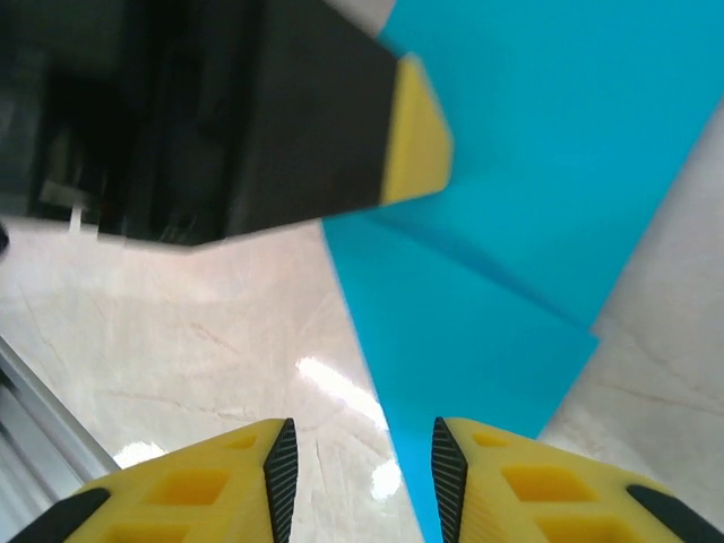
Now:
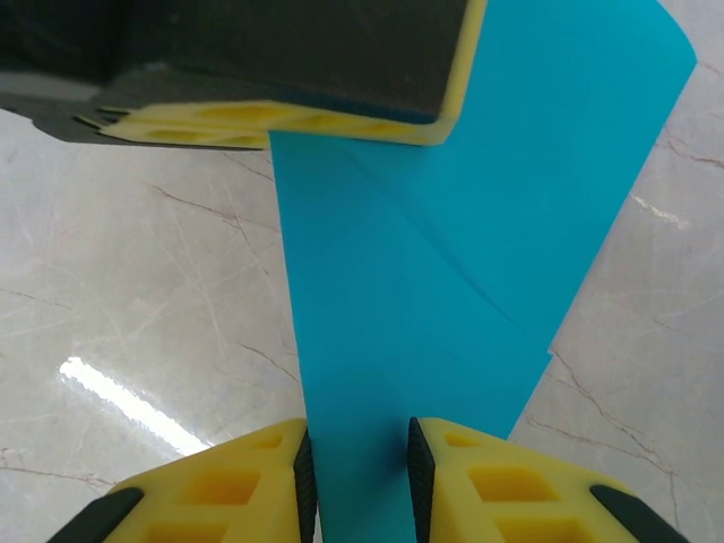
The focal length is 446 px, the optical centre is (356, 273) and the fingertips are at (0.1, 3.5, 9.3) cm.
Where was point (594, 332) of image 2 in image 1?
[658, 299]
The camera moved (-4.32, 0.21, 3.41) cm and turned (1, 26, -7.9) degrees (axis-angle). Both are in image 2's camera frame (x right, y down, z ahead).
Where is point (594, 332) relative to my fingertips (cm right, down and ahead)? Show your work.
Match in image 1: (658, 299)
Lens distortion: small
Without the rotation = (658, 299) rotated by (-1, -26, 7.9) degrees = (415, 324)
Disparity in x = 415 - 594 = -179 px
Pixels from centre = 415 - 356 = 59 px
Depth = (focal length · move right - pixels from centre · move ahead) / disparity = (446 · (-4.32) - 59 · 3.41) / (-179) = (-1926.72 - 201.19) / (-179) = -2127.91 / (-179) = 11.9 cm
Right of the camera = (x - centre x) · depth / focal length = (594 - 356) · 11.9 / 446 = 6.4 cm
Down from the camera = (y - centre y) · depth / focal length = (332 - 273) · 11.9 / 446 = 1.6 cm
From the fingertips = (right, down, depth) - fingertips = (6.4, 1.6, 11.9) - (0.1, 3.5, 9.3) = (6.3, -1.9, 2.6) cm
If I closed now, would that point be between the fingertips? no
